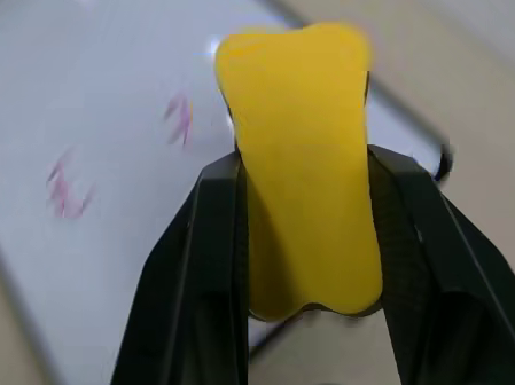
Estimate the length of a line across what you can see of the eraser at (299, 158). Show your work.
Real span ≈ 5.8 cm
Opposite edges: (290, 31), (310, 308)
Apparent span = sqrt((310 - 290)^2 + (308 - 31)^2) = 278 px
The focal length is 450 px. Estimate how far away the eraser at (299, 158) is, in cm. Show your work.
Distance = focal length * real span / apparent span = 450 * 5.8 / 278 = 9.4 cm
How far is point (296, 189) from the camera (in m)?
0.091
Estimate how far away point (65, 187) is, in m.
0.235
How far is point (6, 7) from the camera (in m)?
0.290
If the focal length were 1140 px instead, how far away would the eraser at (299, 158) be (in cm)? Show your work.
Distance = focal length * real span / apparent span = 1140 * 5.8 / 278 = 23.8 cm
